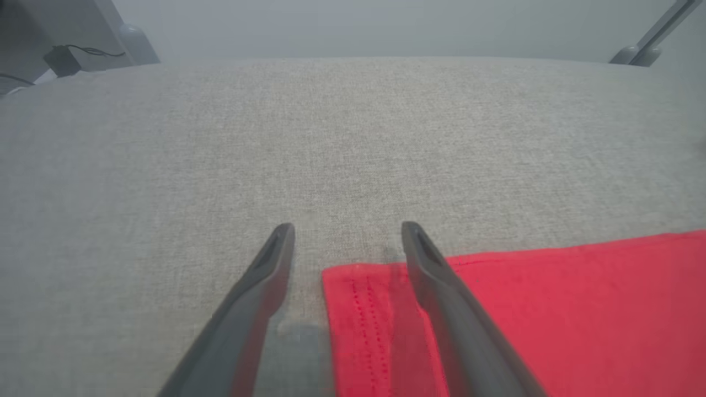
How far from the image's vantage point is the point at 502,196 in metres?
0.149

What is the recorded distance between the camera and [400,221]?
0.451 ft

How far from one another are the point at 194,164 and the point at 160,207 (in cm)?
2.9

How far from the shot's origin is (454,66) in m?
0.222

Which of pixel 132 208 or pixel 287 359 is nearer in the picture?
pixel 287 359

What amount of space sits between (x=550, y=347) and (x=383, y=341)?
7.0 cm

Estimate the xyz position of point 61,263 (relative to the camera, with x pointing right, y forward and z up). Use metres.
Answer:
(-0.133, 0.119, -0.033)

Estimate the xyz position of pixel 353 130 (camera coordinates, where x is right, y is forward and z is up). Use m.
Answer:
(0.001, 0.171, 0.039)

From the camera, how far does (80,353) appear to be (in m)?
0.101

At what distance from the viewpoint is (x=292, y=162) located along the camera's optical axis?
155 mm

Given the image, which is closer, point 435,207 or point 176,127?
point 435,207

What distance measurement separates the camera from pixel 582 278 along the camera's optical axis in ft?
0.406

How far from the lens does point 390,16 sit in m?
0.394

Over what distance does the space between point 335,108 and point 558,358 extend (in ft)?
0.568

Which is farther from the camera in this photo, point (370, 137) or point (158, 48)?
point (158, 48)

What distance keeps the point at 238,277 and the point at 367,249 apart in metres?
0.059

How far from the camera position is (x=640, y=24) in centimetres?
42.7
